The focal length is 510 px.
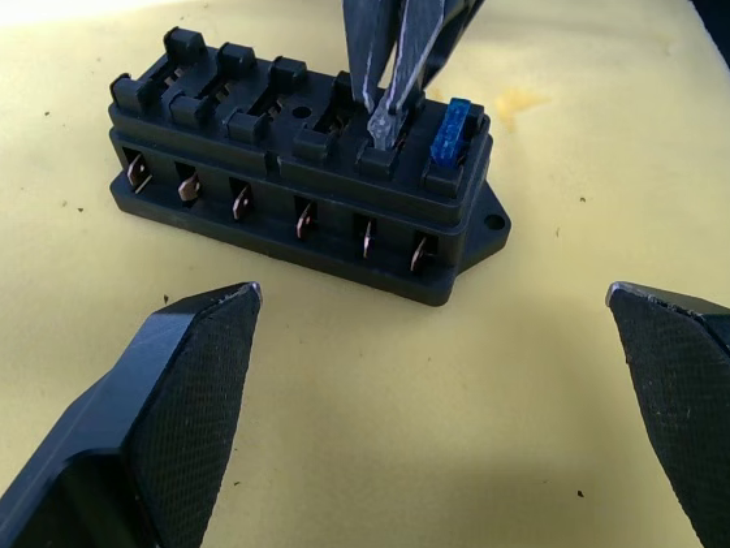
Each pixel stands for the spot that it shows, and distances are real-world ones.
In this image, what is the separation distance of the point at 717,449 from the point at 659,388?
0.016m

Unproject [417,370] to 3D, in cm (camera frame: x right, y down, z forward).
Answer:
(1.2, 2.2, 11.8)

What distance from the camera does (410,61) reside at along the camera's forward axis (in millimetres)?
97

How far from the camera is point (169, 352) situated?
0.070 m

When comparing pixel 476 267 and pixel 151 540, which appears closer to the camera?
pixel 151 540

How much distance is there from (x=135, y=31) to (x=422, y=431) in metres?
0.181

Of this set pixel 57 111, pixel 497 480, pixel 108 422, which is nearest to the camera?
pixel 108 422

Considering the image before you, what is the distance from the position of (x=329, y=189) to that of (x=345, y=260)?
18 millimetres

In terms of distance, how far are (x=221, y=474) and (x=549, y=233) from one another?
4.00 inches

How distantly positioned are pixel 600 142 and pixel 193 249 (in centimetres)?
13.0

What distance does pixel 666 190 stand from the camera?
0.492 feet

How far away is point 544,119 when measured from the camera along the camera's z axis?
0.554 feet

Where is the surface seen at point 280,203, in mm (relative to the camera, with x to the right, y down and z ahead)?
(-21, -18, 128)

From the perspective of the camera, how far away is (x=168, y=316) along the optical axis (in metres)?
0.078

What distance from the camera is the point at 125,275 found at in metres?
0.133

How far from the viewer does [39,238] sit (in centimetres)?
13.9

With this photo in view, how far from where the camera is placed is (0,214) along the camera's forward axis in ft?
0.472

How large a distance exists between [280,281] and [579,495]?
8.3cm

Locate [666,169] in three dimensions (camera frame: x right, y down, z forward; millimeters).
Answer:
(95, -33, 155)

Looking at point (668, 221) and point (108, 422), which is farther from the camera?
point (668, 221)

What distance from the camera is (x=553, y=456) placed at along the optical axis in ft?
0.342

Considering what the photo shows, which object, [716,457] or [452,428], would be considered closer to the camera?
[716,457]

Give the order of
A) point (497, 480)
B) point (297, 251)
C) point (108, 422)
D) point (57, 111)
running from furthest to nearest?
point (57, 111) → point (297, 251) → point (497, 480) → point (108, 422)
